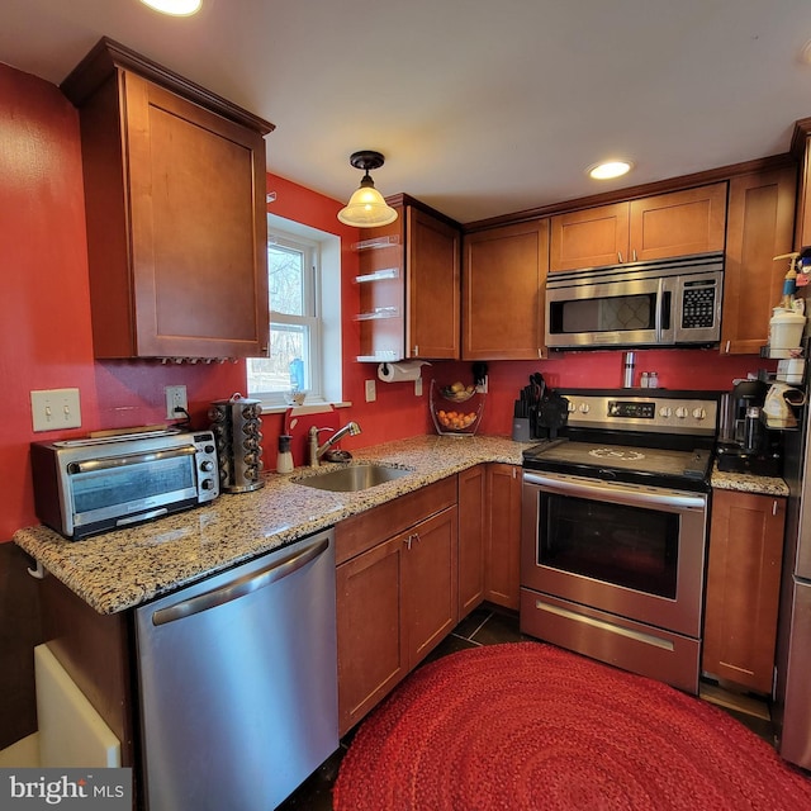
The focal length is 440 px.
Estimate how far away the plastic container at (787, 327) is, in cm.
156.2
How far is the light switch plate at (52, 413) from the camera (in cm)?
133.7
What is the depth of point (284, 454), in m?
1.925
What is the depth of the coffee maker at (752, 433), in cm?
180.3
